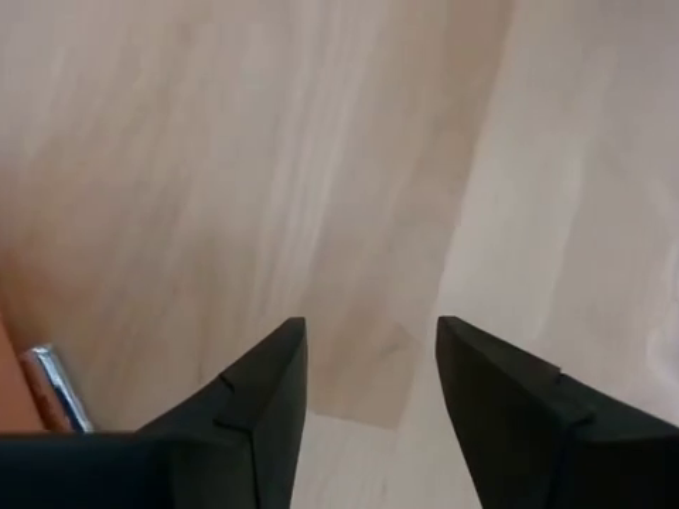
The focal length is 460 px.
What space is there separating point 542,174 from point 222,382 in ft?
0.49

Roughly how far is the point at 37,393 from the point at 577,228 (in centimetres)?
19.7

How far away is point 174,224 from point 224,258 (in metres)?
0.02

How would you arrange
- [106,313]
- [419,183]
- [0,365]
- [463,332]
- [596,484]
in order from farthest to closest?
1. [419,183]
2. [106,313]
3. [0,365]
4. [463,332]
5. [596,484]

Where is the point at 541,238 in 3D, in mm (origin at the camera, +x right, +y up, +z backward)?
(76, 6, -176)

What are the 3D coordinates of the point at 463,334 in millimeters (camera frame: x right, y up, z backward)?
(25, -16, -94)

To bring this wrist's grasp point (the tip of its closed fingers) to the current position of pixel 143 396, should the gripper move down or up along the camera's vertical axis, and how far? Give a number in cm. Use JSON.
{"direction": "down", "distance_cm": 2.7}

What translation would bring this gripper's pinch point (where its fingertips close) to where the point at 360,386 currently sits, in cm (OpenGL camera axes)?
(0.0, -2.7, -5.0)

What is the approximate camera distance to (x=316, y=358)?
0.514ft

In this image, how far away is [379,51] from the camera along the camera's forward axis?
16.4 cm

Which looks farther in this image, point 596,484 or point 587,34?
point 587,34

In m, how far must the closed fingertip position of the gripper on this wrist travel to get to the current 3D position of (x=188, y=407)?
0.05

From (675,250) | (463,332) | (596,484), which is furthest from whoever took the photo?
(675,250)

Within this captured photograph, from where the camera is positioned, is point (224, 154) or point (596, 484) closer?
point (596, 484)

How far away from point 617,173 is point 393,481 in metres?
0.14

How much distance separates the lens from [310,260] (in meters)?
0.16

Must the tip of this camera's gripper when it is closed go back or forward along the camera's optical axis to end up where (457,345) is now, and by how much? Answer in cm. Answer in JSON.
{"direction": "back", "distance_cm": 1.7}

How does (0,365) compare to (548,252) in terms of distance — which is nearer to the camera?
(0,365)

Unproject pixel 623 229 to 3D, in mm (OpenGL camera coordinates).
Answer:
(112, 10, -183)

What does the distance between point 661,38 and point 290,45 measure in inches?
5.97

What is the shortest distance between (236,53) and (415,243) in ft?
0.29

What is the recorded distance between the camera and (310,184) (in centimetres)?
15.8

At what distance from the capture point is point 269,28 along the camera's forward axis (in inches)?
6.14

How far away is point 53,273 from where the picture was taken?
0.14 m

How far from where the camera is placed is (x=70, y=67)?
143 mm

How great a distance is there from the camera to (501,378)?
7.5cm

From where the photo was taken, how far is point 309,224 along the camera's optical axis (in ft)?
0.52
